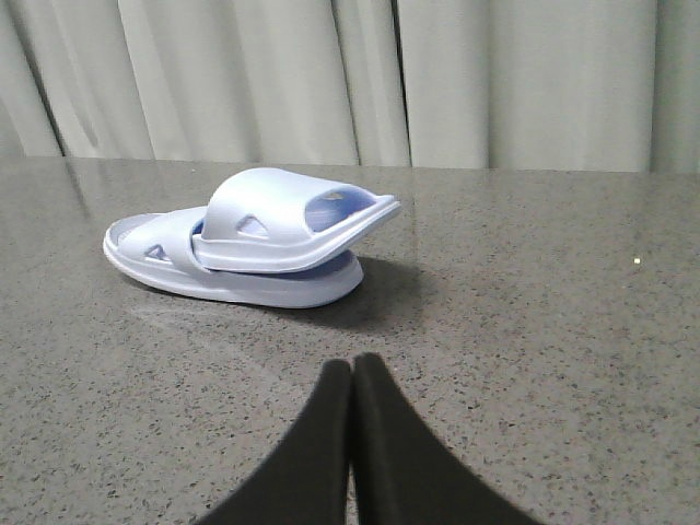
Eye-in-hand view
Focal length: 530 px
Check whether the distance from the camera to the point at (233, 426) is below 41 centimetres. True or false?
true
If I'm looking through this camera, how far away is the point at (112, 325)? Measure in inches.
approx. 16.3 inches
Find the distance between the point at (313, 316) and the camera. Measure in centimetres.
approx. 38.9 centimetres
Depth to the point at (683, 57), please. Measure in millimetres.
approx. 524 millimetres
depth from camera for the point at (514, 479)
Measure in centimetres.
approx. 24.5 centimetres
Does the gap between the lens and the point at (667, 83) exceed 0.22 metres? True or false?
true
